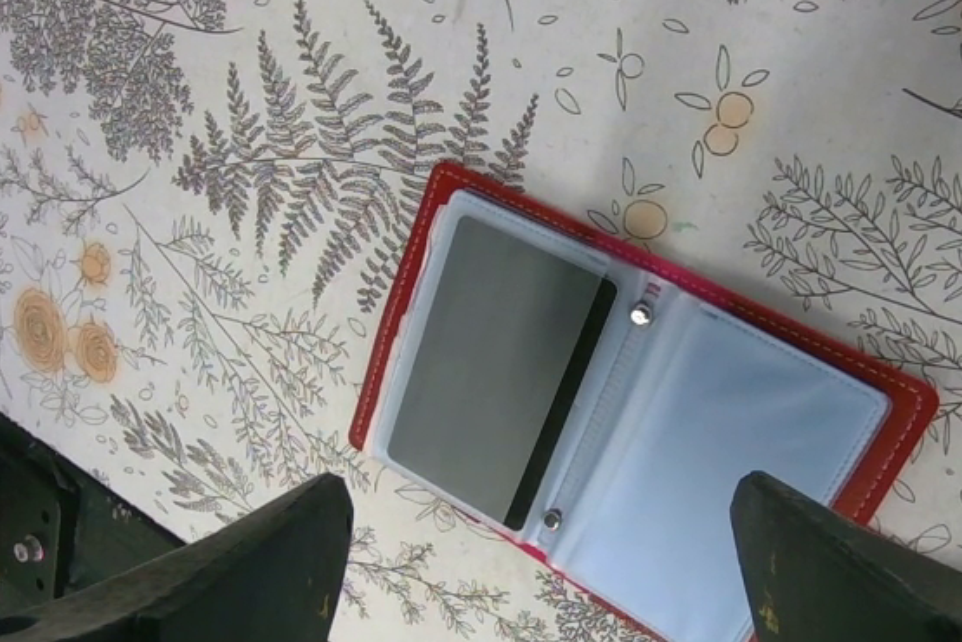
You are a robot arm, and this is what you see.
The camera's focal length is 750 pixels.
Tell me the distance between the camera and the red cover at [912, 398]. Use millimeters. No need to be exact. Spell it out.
One hundred eighty-five millimetres.

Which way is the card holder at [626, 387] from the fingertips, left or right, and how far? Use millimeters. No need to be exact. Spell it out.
Right twenty-four millimetres.

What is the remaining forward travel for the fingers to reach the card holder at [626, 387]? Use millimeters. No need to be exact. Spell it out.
Fifty-eight millimetres.

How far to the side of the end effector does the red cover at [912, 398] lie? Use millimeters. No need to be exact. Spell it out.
Right ninety-two millimetres.

